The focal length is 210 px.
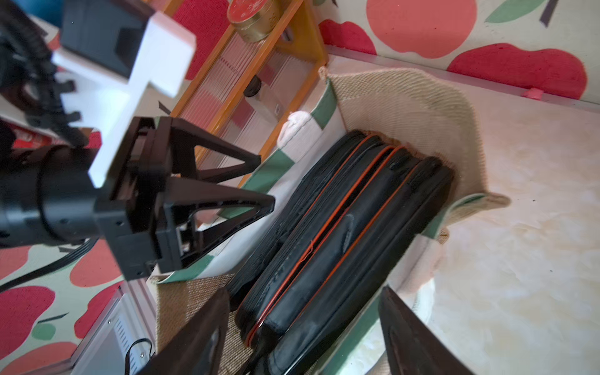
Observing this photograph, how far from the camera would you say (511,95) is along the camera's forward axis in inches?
13.30

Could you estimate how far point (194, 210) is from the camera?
134 mm

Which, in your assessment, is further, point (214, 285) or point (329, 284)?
point (214, 285)

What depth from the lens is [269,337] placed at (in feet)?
0.664

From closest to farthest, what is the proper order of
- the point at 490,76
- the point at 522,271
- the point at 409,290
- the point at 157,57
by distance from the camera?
the point at 157,57, the point at 409,290, the point at 522,271, the point at 490,76

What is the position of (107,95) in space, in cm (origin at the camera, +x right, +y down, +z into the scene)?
(-9.6, -4.0, 10.4)

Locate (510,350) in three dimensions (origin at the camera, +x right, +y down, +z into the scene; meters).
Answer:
(0.257, 0.192, 0.257)

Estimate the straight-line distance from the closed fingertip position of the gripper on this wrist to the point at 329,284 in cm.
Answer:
10.5

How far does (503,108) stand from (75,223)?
520mm

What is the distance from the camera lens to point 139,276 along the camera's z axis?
0.132 m

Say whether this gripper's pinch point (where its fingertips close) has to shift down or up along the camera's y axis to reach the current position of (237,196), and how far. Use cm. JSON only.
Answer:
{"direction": "up", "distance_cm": 4.2}

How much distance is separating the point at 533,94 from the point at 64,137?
54.9 cm

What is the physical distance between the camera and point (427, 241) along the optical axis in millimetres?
128

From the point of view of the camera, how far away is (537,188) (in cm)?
28.8

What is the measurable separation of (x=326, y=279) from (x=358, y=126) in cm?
15.8

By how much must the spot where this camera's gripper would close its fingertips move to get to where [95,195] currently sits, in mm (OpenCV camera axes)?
(-110, -44, 16)

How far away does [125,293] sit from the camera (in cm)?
54.2

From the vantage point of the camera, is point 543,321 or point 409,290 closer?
point 409,290

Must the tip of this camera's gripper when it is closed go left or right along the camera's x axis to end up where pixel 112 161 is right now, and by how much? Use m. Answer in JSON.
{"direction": "left", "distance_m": 0.103}

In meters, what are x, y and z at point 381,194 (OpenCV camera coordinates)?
(0.080, 0.010, 0.206)

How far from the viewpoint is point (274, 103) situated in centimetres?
47.6

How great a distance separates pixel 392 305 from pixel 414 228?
0.395 feet

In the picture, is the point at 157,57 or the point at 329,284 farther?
the point at 329,284

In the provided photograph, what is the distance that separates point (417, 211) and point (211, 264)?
21.0 centimetres

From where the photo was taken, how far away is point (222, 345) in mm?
98

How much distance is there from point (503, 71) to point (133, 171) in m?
0.526

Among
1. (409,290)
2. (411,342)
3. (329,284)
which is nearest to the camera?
(411,342)
